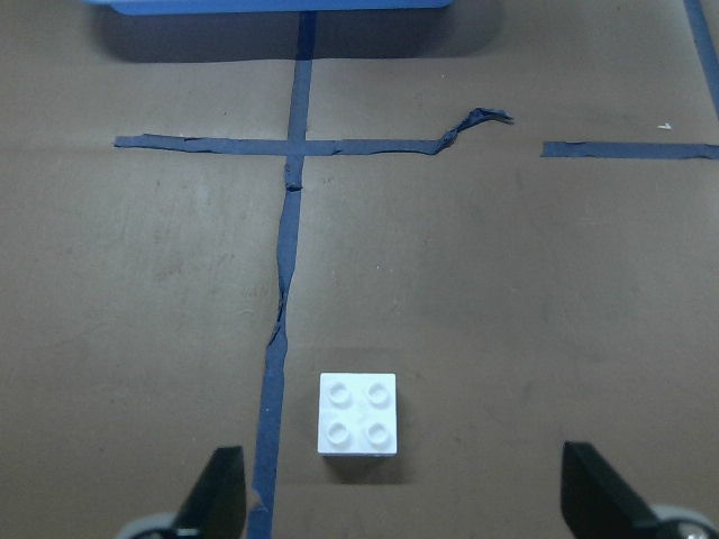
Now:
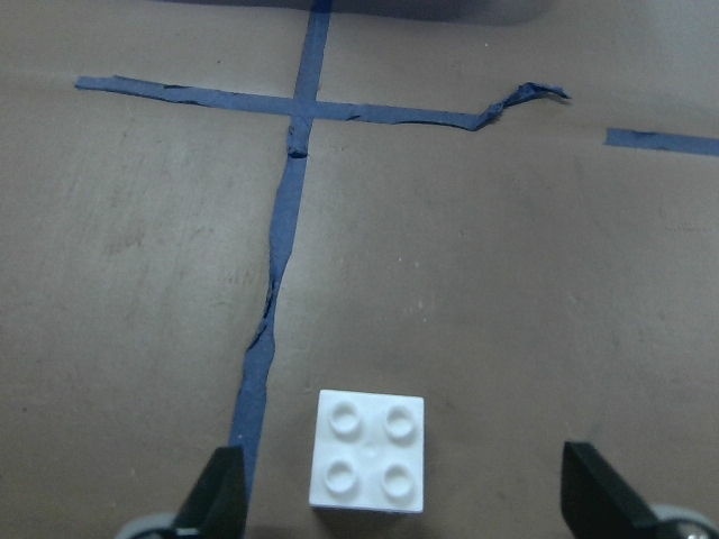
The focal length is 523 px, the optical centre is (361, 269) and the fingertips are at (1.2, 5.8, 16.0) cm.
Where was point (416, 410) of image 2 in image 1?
[390, 383]
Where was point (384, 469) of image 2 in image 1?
[368, 426]
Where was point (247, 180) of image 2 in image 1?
[256, 212]
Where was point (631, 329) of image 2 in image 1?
[558, 308]
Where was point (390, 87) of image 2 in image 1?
[364, 122]
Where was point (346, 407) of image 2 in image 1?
[339, 384]
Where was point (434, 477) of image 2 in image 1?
[408, 429]
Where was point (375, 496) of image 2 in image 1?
[363, 445]
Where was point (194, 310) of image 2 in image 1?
[226, 319]
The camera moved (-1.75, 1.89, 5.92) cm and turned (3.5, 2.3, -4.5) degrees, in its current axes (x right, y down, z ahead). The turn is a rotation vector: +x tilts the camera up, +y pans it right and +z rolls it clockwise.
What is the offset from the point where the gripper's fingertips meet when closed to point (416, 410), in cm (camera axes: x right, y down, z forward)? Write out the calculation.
In image 1: (390, 383)
Lens distortion: small
Corrected for the turn = (390, 383) rotated by (-3.5, -2.3, 4.5) degrees = (359, 418)
Disparity in x = 359 - 416 = -57 px
Pixels from centre = 359 - 361 = -2 px
Depth = (focal length × move right - pixels from centre × move ahead) / disparity = (523 × (-1.75) - (-2) × 5.92) / (-57) = (-915.25 - (-11.84)) / (-57) = -903.41 / (-57) = 15.8 cm
Right of the camera = (x - centre x) × depth / focal length = (416 - 361) × 15.8 / 523 = 1.7 cm
Down from the camera = (y - centre y) × depth / focal length = (410 - 269) × 15.8 / 523 = 4.3 cm
From the fingertips = (right, down, depth) - fingertips = (1.7, 4.3, 15.8) - (1.2, 5.8, 16.0) = (0.5, -1.5, -0.2) cm
Between the fingers? maybe
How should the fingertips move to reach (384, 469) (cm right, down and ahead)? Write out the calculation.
In image 1: (368, 426)
Lens distortion: small
Corrected for the turn = (368, 426) rotated by (-3.5, -2.3, 4.5) degrees = (333, 461)
Disparity in x = 333 - 384 = -51 px
Pixels from centre = 333 - 361 = -28 px
Depth = (focal length × move right - pixels from centre × move ahead) / disparity = (523 × (-1.75) - (-28) × 5.92) / (-51) = (-915.25 - (-165.76)) / (-51) = -749.49 / (-51) = 14.7 cm
Right of the camera = (x - centre x) × depth / focal length = (384 - 361) × 14.7 / 523 = 0.6 cm
Down from the camera = (y - centre y) × depth / focal length = (469 - 269) × 14.7 / 523 = 5.6 cm
From the fingertips = (right, down, depth) - fingertips = (0.6, 5.6, 14.7) - (1.2, 5.8, 16.0) = (-0.6, -0.2, -1.3) cm
Between the fingers? yes
